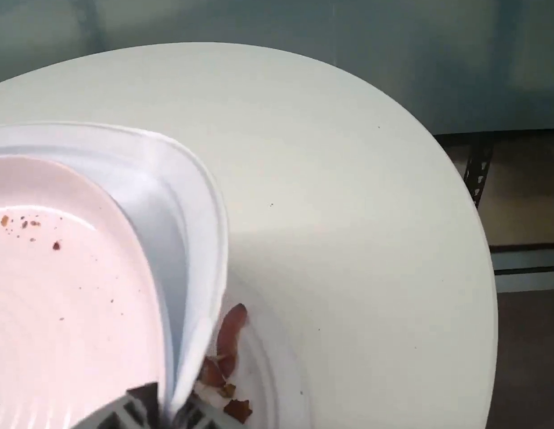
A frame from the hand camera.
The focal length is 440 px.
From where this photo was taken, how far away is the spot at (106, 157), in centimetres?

The depth is 16.1 cm.

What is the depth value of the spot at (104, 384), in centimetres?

It's roughly 12.2 cm from the lens.

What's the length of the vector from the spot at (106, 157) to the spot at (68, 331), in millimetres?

Just about 68 mm.

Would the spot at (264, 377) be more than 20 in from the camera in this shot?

no

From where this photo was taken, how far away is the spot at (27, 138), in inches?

I'd estimate 6.5 in.

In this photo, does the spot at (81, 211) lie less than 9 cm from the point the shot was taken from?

no

